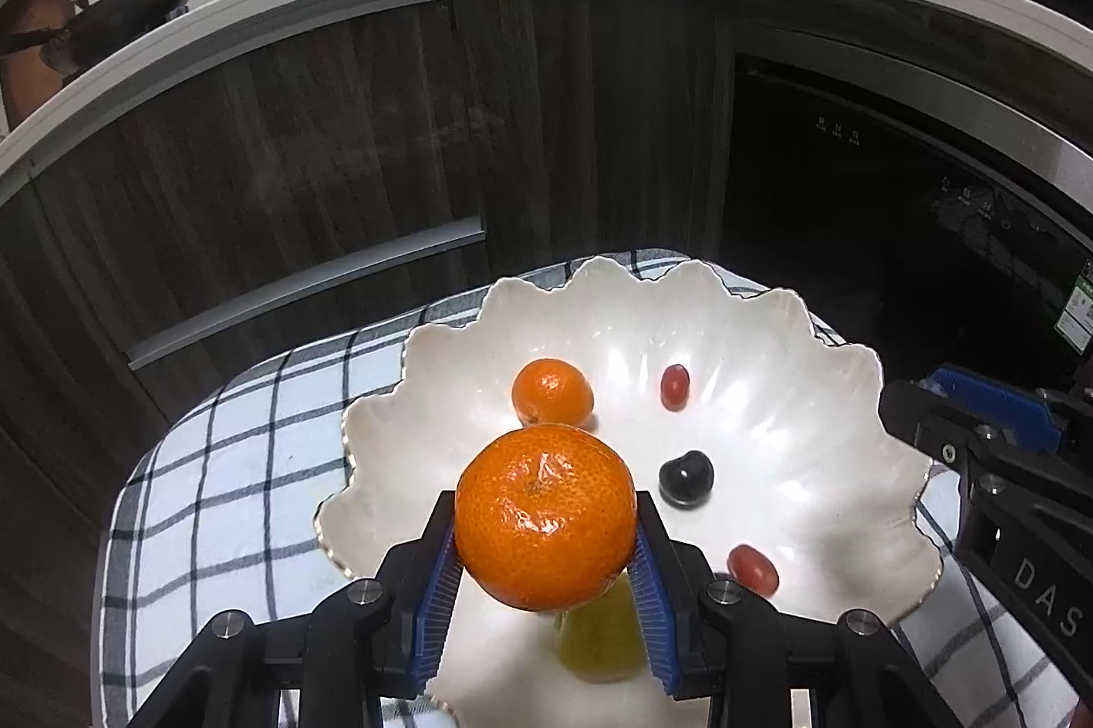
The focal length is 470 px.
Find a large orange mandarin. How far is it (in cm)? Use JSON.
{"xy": [547, 514], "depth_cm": 9.4}
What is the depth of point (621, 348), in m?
0.304
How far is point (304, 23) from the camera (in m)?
0.364
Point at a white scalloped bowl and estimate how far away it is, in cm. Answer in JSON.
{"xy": [843, 475], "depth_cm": 21.4}
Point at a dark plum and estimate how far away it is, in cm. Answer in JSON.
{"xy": [686, 479], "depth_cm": 22.8}
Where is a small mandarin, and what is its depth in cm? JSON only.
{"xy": [551, 389], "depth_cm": 25.4}
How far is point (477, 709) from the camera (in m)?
0.142
